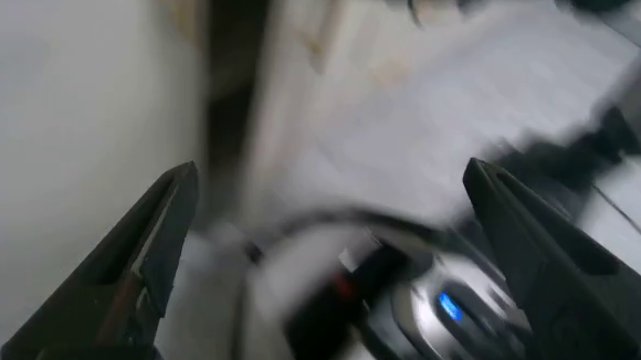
Q: From where the camera is, is the surface at <209, 228> the more distant one compared to the surface at <199, 133>? (yes/no)
A: yes
Q: Estimate the distance that separates the surface at <199, 133> and the surface at <170, 2>. Roughly is fine. Say it as you would aloud.
A: twenty-three centimetres
Q: Of the surface at <39, 95> and the surface at <81, 127>, which one is farther from the camera?
A: the surface at <81, 127>
Q: Pick the nearer of the surface at <151, 169> and the surface at <170, 2>.
A: the surface at <170, 2>
Q: Say the depth of the surface at <24, 34>. Roughly is fine. Say it as you would aloud.
A: twenty-six centimetres
Q: Any idea how far the surface at <81, 127> is from the surface at <151, 169>? Roughly is fine. Say it as you would aloud.
A: sixteen centimetres
